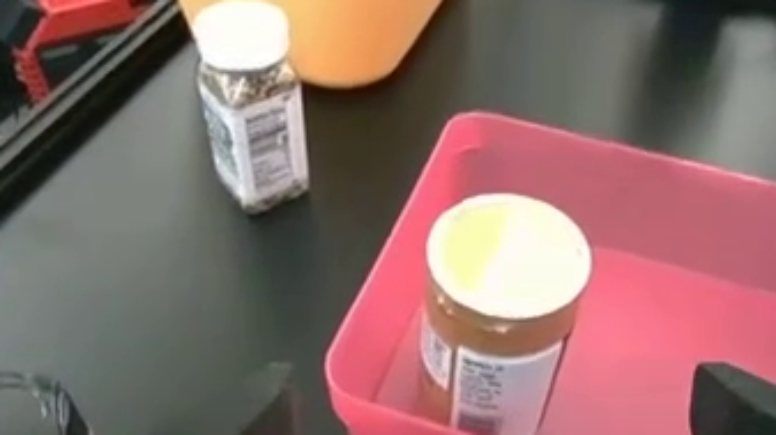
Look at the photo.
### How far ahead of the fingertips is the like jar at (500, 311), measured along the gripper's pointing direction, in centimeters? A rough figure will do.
13 cm

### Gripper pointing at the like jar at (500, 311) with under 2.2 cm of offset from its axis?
no

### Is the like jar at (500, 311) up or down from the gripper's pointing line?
down

